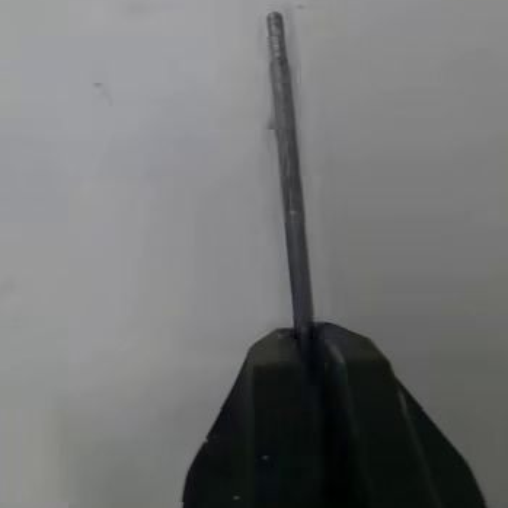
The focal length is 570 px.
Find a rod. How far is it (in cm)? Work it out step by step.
Pixel: (287, 162)
Endpoints: (273, 12), (307, 351)
Size in pixels = sqrt((307 - 273)^2 + (351 - 12)^2) = 341 px
Physical size ≈ 5.8 cm
Depth = focal length * physical size / size in pixels = 570 * 5.8 / 341 = 9.7 cm
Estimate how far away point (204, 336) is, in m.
0.104
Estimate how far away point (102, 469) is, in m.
0.106
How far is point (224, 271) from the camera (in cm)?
10.3
